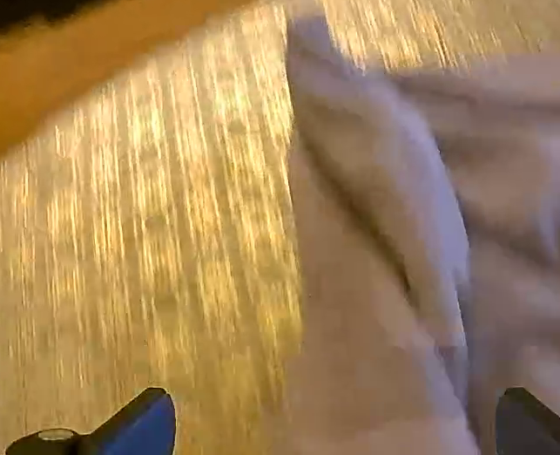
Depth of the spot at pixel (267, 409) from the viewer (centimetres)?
22.4 centimetres
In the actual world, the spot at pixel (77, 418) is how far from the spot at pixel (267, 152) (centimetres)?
14.3 centimetres
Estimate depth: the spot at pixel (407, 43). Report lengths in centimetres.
32.4 centimetres
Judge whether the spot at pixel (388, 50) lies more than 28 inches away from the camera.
no
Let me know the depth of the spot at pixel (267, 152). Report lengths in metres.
0.295 metres
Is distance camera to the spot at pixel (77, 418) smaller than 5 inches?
no
